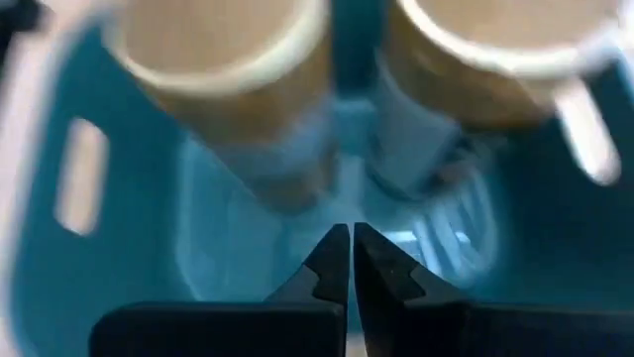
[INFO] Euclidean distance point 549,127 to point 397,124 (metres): 0.072
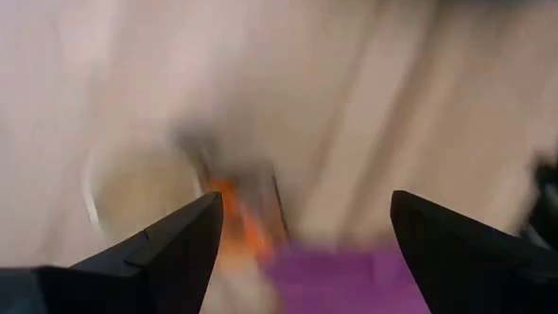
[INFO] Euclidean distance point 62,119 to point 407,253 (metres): 0.263
